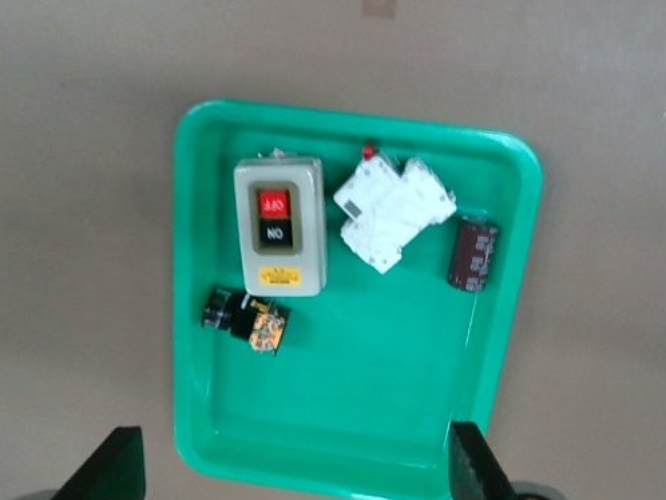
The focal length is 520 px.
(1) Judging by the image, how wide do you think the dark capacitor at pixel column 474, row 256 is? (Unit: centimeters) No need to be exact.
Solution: 3
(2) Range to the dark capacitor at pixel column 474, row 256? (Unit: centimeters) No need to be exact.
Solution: 38
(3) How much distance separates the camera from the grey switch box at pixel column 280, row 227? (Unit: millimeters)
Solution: 359
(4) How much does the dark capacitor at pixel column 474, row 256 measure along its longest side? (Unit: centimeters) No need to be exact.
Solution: 5
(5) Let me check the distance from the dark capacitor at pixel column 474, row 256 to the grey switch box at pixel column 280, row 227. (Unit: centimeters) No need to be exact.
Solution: 14
